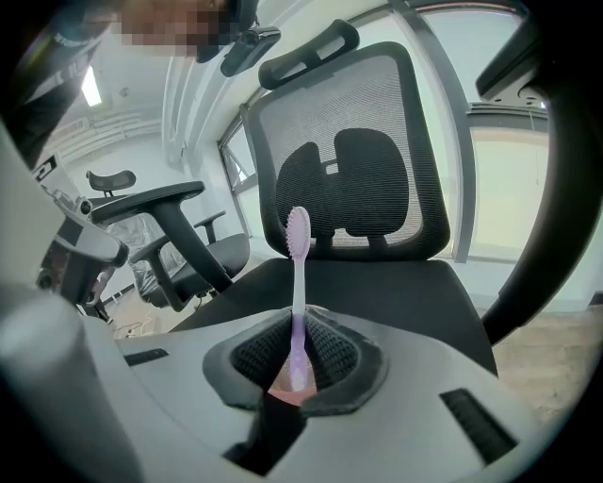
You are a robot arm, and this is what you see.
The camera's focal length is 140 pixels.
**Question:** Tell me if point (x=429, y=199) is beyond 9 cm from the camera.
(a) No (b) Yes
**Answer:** b

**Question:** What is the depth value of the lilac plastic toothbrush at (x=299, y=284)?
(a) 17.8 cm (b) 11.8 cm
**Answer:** b

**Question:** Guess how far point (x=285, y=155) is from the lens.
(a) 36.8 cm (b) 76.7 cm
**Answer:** a

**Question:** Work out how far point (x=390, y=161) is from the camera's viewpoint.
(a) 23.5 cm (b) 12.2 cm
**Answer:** a

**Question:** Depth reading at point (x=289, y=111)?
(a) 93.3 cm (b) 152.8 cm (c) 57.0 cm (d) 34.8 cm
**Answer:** d

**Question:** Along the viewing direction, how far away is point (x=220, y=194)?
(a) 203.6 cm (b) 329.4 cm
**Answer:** a

